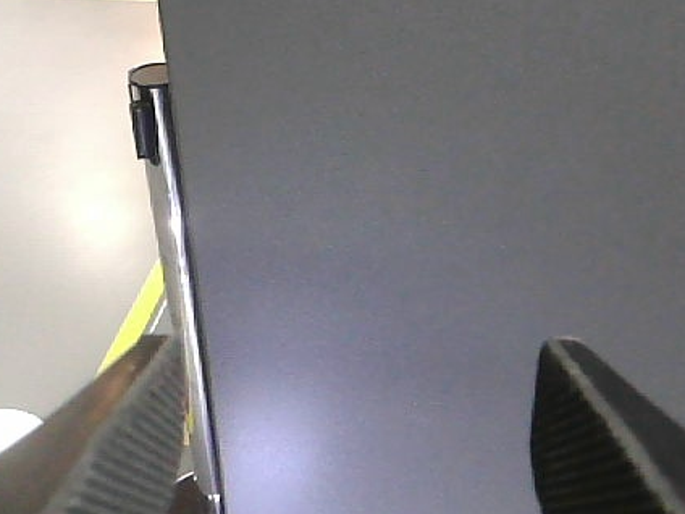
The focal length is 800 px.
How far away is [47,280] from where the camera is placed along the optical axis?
6.750ft

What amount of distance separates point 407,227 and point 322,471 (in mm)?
241

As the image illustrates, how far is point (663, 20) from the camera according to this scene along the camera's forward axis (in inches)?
15.55

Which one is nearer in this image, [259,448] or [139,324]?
[259,448]

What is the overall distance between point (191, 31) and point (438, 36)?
0.132 m

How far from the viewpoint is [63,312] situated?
1957 millimetres

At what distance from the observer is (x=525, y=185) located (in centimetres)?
46.0

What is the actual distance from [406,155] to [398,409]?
8.28 inches

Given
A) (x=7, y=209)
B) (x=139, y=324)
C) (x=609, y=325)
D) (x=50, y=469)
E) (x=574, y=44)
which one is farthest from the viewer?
(x=7, y=209)

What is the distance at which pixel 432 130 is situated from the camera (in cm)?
44.6

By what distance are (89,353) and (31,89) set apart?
60.71 inches

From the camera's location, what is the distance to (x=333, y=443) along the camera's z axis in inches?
24.18

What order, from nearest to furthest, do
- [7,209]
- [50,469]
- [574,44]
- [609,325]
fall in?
[50,469] → [574,44] → [609,325] → [7,209]

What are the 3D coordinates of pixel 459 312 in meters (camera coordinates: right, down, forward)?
(0.076, 0.036, 0.524)

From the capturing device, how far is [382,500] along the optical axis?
646 millimetres

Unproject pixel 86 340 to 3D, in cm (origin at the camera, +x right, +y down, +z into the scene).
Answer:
(-58.4, 18.8, 187.5)

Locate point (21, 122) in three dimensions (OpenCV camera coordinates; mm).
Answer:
(-1104, -468, 2775)

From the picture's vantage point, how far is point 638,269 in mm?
486

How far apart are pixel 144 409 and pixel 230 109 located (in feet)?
1.205

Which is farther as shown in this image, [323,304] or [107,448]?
[323,304]

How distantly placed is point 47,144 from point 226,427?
226.3 cm

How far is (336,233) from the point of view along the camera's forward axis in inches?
19.53

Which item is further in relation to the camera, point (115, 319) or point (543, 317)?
point (115, 319)
